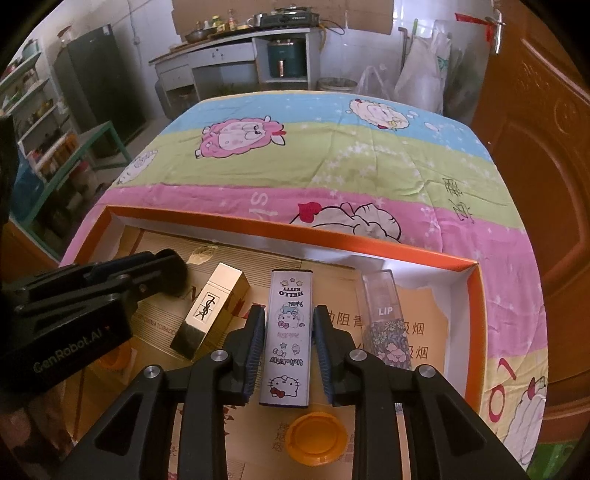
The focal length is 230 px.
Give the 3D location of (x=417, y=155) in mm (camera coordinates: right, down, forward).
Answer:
(143, -110, 211)

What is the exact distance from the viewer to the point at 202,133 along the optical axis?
27.1 cm

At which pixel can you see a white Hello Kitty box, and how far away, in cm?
[290, 332], 11.4 cm

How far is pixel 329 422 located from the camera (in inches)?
3.53

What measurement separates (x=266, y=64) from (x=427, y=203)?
4.981 feet

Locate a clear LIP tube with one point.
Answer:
(385, 318)

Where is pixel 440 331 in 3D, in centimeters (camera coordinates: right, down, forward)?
(9.2, 4.8, 11.2)

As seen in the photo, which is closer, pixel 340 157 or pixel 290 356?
pixel 290 356

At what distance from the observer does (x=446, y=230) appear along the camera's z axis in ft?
0.52

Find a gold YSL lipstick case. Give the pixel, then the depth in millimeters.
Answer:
(210, 310), 117 millimeters

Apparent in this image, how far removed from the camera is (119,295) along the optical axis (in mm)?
70

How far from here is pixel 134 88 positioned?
5.091 feet

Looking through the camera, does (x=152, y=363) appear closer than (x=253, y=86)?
Yes

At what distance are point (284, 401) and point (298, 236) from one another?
0.295 feet

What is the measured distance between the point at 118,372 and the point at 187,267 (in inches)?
3.91

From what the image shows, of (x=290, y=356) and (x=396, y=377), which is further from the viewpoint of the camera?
(x=290, y=356)

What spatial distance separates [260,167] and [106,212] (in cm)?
15.9

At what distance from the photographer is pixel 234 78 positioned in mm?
1366

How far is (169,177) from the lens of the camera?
0.726ft

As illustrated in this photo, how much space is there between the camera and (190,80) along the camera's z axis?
1.17 m
